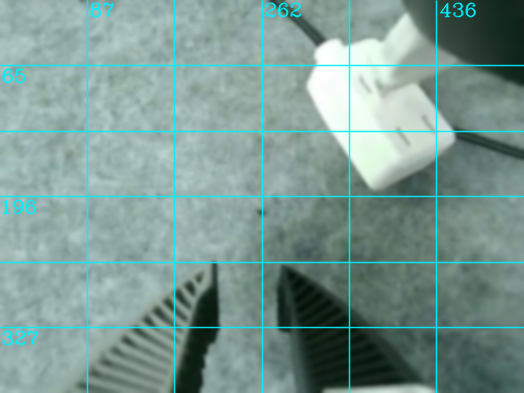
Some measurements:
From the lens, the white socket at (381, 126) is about 14.2 centimeters away.
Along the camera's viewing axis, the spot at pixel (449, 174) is 16.0 centimeters out.
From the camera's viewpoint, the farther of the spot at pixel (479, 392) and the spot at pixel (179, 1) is the spot at pixel (179, 1).
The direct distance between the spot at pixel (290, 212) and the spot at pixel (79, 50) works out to 11.9 centimeters.
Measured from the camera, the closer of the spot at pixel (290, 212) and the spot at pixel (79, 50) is the spot at pixel (290, 212).
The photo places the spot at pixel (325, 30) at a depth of 18.2 centimeters.
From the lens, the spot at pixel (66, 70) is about 19.5 centimeters away.
